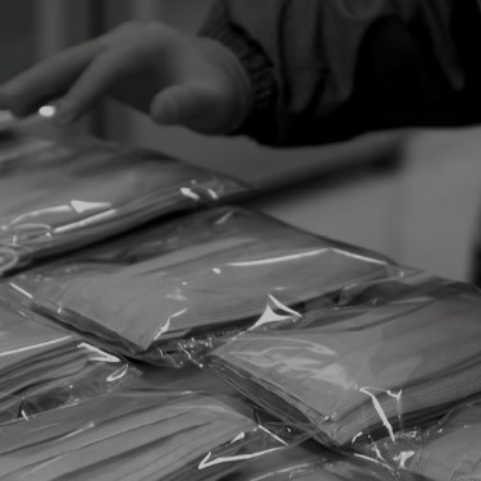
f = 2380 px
Q1. how far away is the clear plastic bag at (196, 280) from the point at (319, 120)
(in m)
A1. ~0.30 m.

Q2. how far away is the point at (371, 90) from the point at (429, 37)
(in m)
A2. ~0.05 m.

Q3. How far is the point at (224, 83) from me, looking through this camera? (in m)
A3. ~1.48 m.

